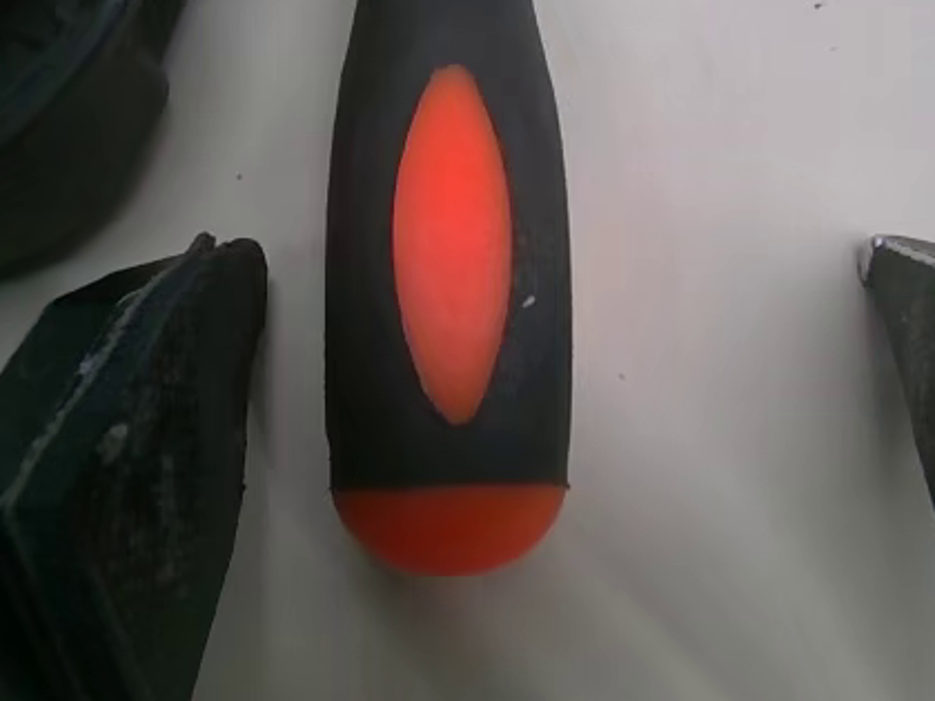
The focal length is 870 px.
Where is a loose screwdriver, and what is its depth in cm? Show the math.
Location: (441, 170)
Endpoints: (332, 150), (559, 150)
Span in the image = 559 − 332 = 227 px
Real span ≈ 2.3 cm
Distance = focal length × real span / span in the image = 870 × 2.3 / 227 = 8.8 cm
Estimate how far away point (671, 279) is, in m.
0.103
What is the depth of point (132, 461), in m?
0.063
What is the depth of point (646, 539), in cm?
9.4
